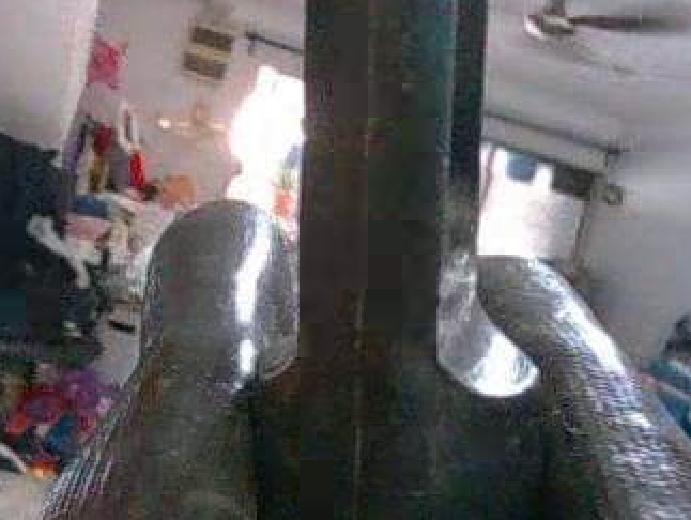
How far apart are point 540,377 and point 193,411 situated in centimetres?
2.7

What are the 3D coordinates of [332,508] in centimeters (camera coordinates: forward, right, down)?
(6.3, -0.1, 1.8)

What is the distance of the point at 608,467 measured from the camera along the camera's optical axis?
2.49 inches

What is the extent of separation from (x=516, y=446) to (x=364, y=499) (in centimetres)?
1.2

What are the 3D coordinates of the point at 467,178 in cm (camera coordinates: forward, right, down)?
(6.2, 0.8, -0.6)

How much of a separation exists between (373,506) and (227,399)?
0.014 m

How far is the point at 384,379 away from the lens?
61mm

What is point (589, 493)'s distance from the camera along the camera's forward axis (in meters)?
0.063

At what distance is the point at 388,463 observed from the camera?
0.061 meters

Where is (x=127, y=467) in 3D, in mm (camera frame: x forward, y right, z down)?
(60, -15, 14)

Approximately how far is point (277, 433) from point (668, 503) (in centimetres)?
2.8

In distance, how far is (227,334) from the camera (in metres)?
0.074

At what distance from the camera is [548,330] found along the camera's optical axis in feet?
0.251

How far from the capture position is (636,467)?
6.2cm

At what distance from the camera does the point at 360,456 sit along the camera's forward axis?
0.202ft

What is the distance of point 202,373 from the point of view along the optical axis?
0.226 ft

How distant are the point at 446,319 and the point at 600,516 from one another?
0.017m
